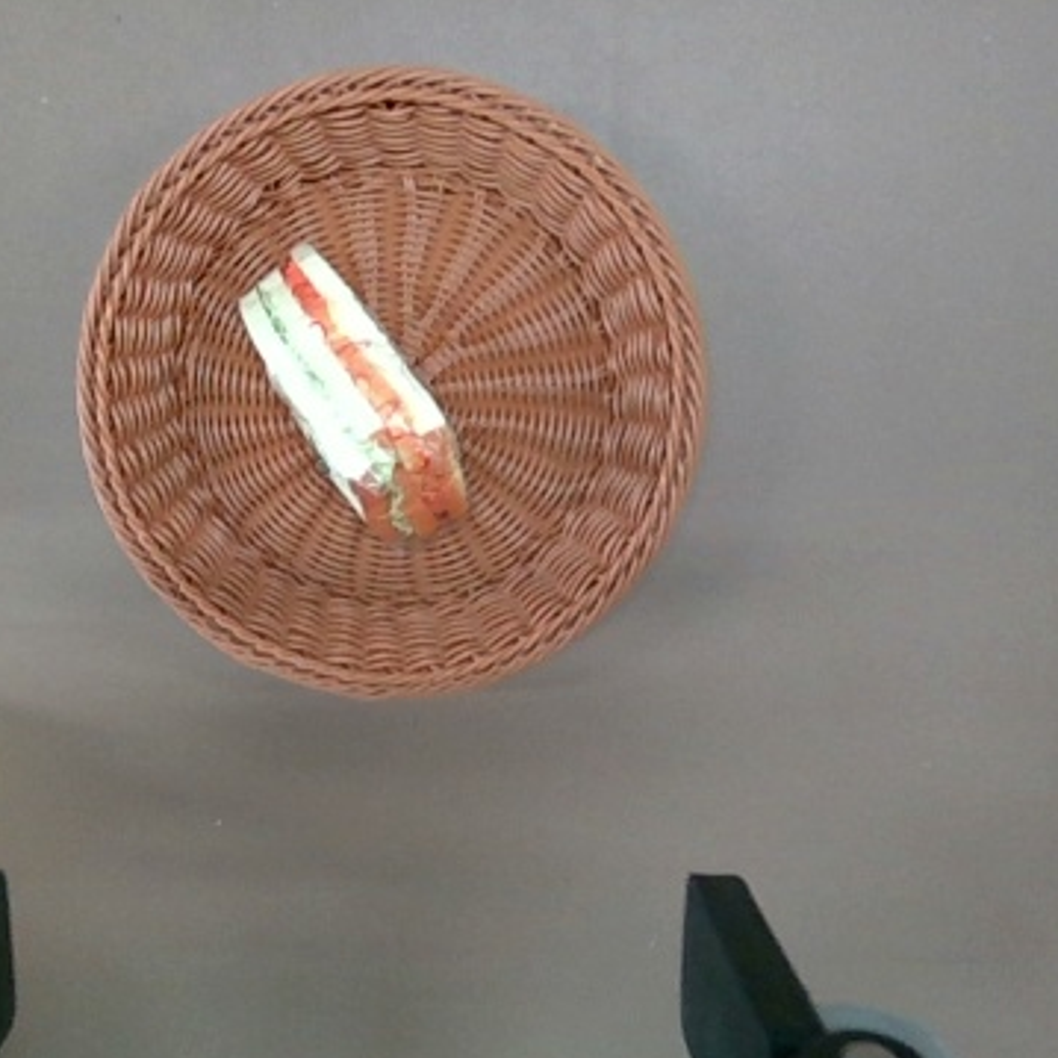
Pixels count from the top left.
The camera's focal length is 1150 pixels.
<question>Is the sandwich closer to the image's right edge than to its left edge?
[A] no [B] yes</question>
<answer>A</answer>
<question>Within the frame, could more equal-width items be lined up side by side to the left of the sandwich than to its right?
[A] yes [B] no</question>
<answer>B</answer>
